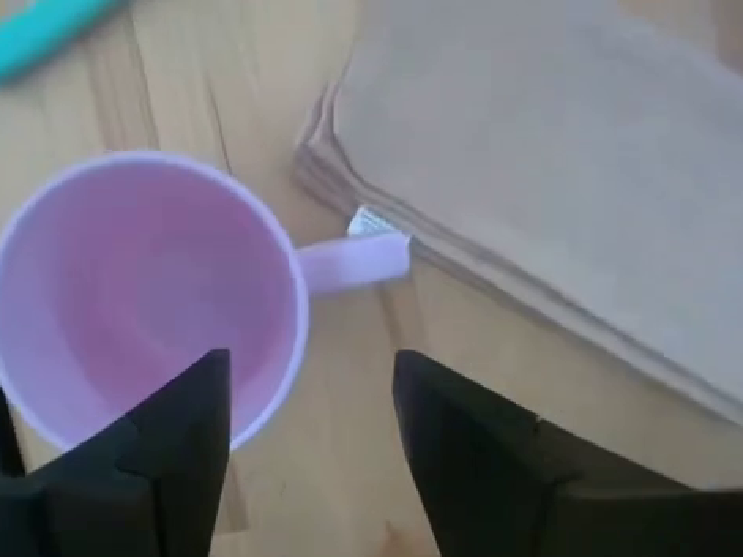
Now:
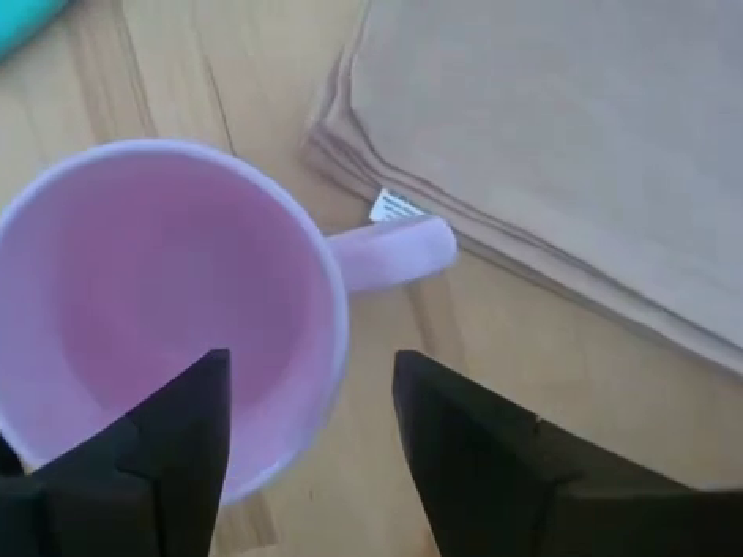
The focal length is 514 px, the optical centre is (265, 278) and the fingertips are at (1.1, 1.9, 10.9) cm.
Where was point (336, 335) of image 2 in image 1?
[296, 338]
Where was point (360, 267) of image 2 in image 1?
[323, 276]
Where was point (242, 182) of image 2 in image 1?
[225, 194]
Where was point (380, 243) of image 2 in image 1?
[343, 254]
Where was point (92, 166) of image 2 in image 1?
[95, 173]
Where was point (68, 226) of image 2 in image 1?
[76, 225]
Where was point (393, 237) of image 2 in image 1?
[354, 248]
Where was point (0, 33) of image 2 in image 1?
[25, 51]
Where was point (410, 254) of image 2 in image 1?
[368, 265]
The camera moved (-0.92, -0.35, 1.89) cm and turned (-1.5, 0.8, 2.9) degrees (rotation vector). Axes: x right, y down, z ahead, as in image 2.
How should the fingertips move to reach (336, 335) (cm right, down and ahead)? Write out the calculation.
Match in image 1: (296, 338)
Lens distortion: small
Corrected for the turn = (296, 338) rotated by (1.5, -0.8, -2.9) degrees = (291, 323)
Disparity in x = 291 - 336 = -45 px
Pixels from centre = 291 - 265 = 26 px
Depth = (focal length * move right - pixels from centre * move ahead) / disparity = (514 * (-0.92) - 26 * 1.89) / (-45) = (-472.88 - 49.14) / (-45) = -522.02 / (-45) = 11.6 cm
Right of the camera = (x - centre x) * depth / focal length = (336 - 265) * 11.6 / 514 = 1.6 cm
Down from the camera = (y - centre y) * depth / focal length = (335 - 278) * 11.6 / 514 = 1.3 cm
From the fingertips = (right, down, depth) - fingertips = (1.6, 1.3, 11.6) - (1.1, 1.9, 10.9) = (0.5, -0.6, 0.7) cm
Between the fingers? maybe
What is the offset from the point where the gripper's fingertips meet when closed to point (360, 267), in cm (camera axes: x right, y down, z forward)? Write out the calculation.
Match in image 1: (323, 276)
Lens distortion: small
Corrected for the turn = (323, 276) rotated by (1.5, -0.8, -2.9) degrees = (315, 260)
Disparity in x = 315 - 360 = -45 px
Pixels from centre = 315 - 265 = 50 px
Depth = (focal length * move right - pixels from centre * move ahead) / disparity = (514 * (-0.92) - 50 * 1.89) / (-45) = (-472.88 - 94.5) / (-45) = -567.38 / (-45) = 12.6 cm
Right of the camera = (x - centre x) * depth / focal length = (360 - 265) * 12.6 / 514 = 2.3 cm
Down from the camera = (y - centre y) * depth / focal length = (267 - 278) * 12.6 / 514 = -0.3 cm
From the fingertips = (right, down, depth) - fingertips = (2.3, -0.3, 12.6) - (1.1, 1.9, 10.9) = (1.2, -2.2, 1.7) cm
Between the fingers? no
